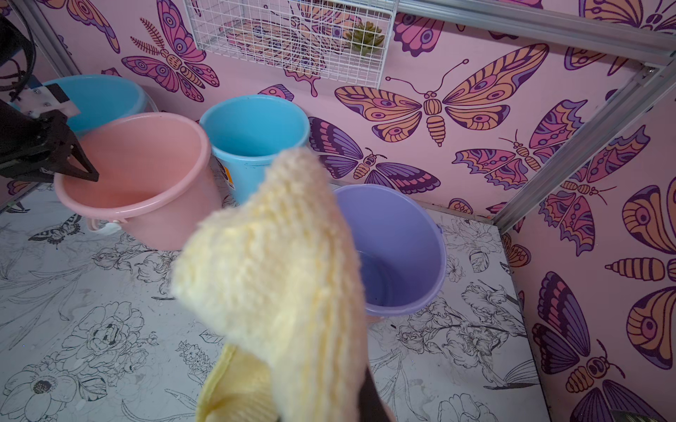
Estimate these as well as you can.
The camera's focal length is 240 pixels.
What's the depth to point x=577, y=339? Use millimeters. Format: JSON
Answer: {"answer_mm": 416}
What's the depth to point x=82, y=248? Use millimeters. Format: JSON
Answer: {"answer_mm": 478}
What's the depth to point x=373, y=92? Use millimeters. Format: JSON
Answer: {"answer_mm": 507}
What's the depth to point x=493, y=14? Use millimeters. Format: JSON
Answer: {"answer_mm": 360}
What's the depth to point x=146, y=144? Use millimeters. Format: JSON
Answer: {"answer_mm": 442}
